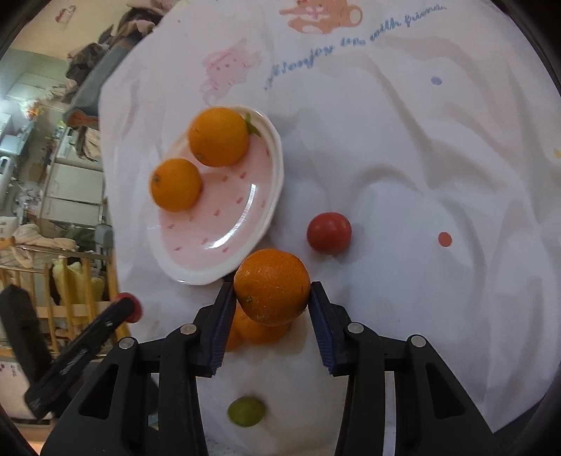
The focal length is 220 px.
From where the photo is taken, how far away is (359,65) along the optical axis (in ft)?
0.47

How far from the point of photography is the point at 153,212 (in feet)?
0.83

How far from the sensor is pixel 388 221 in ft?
0.43

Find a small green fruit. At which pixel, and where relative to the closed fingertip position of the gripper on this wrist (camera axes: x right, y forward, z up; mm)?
(245, 411), offset (-24, 9, -117)

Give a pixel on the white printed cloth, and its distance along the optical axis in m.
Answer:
(420,168), 0.119 m

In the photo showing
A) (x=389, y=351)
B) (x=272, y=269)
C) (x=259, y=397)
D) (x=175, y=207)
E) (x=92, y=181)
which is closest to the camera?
(x=389, y=351)

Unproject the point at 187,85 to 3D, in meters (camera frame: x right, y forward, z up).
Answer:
(-0.147, 0.289, 0.257)

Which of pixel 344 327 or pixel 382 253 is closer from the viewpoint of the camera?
pixel 344 327

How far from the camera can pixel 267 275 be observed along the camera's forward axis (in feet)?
0.34

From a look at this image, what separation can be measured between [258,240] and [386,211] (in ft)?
0.31

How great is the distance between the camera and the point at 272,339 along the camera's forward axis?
145 millimetres

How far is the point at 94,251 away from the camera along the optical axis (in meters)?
1.68

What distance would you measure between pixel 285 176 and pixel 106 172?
439 millimetres

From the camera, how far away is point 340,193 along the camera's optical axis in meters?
0.15

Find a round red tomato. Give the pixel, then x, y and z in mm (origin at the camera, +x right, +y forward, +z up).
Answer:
(329, 232), at (37, 135, 1)

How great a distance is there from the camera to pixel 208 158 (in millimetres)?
192

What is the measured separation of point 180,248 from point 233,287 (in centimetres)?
15.3

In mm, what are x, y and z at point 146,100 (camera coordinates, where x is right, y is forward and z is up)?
(-288, 362, 305)

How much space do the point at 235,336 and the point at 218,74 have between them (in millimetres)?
341

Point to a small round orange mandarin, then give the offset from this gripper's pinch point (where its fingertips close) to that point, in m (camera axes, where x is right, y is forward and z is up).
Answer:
(272, 287), offset (-0.001, -0.028, 0.011)

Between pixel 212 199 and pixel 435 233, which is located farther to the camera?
pixel 212 199
